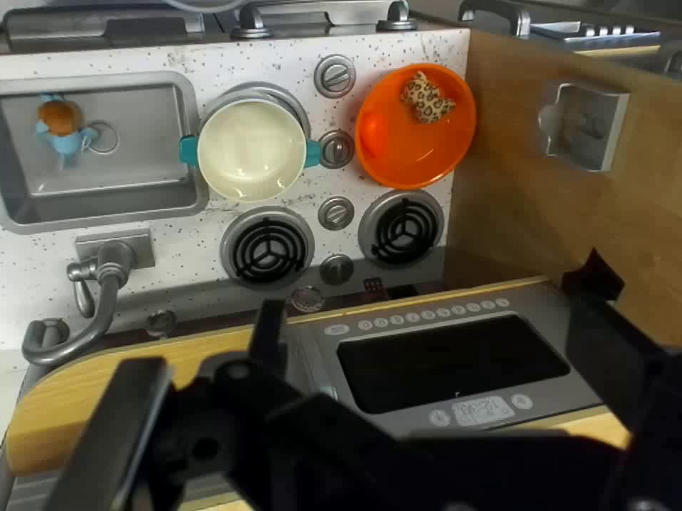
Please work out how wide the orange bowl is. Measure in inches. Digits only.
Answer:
6.3
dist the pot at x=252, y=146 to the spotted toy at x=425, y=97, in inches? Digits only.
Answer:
9.0
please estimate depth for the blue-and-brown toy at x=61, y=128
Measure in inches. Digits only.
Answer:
24.9
